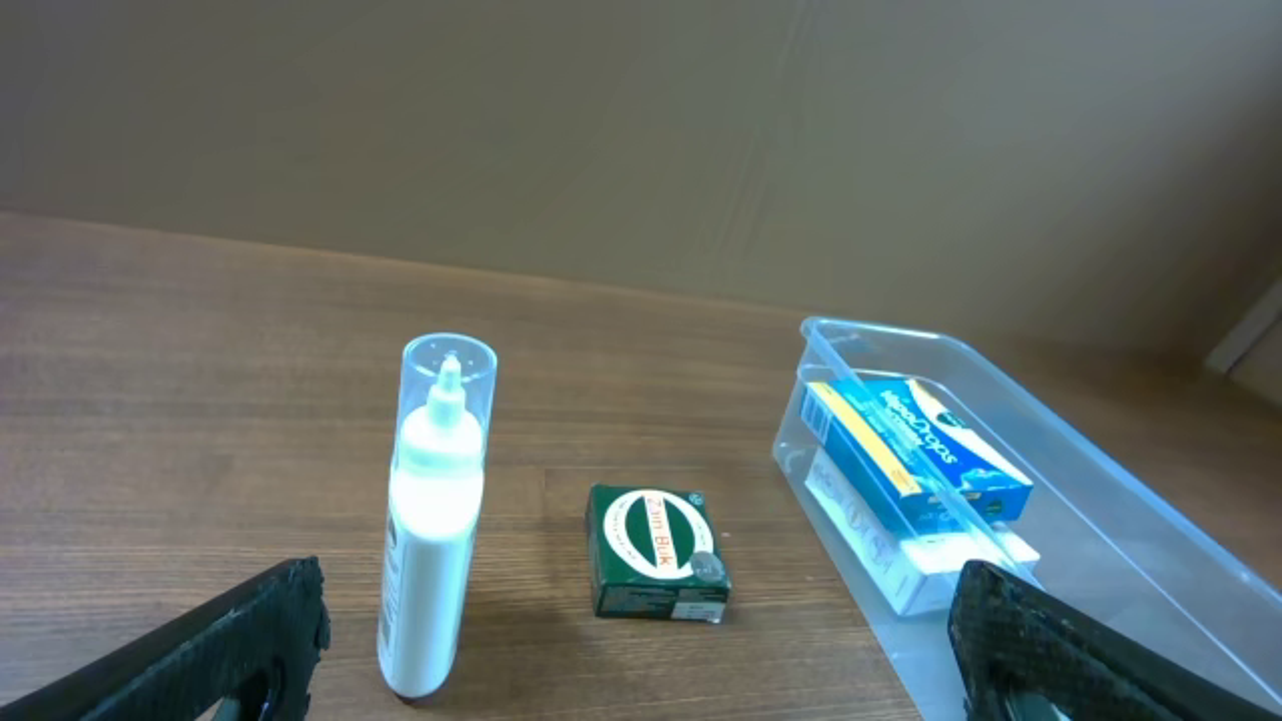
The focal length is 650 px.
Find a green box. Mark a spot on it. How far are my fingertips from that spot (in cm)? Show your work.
Where the fingertips would meet: pixel (635, 592), depth ≈ 9.5 cm
Green box: pixel (662, 579), depth ≈ 30.1 cm
Forward = object depth - fingertip depth = 30.1 - 9.5 = 20.6 cm
Right of the fingertips ≈ 1.0 cm
Down from the fingertips ≈ 6.7 cm
Total distance = √(forward² + right² + down²) = √(20.6² + 1.0² + 6.7²) = 21.7 cm
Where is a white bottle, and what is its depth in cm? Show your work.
Location: (437, 457)
Edges: (390, 511), (476, 521)
Span in pixels = √((476 - 390)² + (521 - 511)²) = 87 px
Physical span ≈ 2.7 cm
Distance from the camera = focal length × physical span / span in pixels = 650 × 2.7 / 87 = 20.2 cm
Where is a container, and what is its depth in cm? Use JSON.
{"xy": [1132, 567], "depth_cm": 32.2}
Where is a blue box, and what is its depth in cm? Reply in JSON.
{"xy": [874, 421], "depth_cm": 36.9}
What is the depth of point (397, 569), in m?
0.216
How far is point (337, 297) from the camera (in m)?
0.497
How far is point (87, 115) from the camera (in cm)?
46.8
